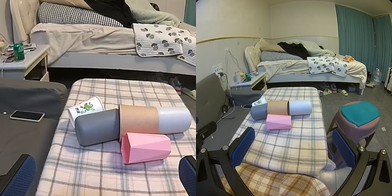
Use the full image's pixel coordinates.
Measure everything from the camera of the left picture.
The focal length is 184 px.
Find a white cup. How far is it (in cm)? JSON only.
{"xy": [174, 119], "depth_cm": 42.8}
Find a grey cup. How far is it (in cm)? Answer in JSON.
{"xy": [97, 127], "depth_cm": 39.6}
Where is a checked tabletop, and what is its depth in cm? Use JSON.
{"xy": [113, 193], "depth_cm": 31.3}
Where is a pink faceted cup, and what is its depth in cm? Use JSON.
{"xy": [145, 148], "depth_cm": 34.8}
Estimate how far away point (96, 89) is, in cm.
65.9
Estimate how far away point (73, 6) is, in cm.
153.2
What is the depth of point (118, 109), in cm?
42.1
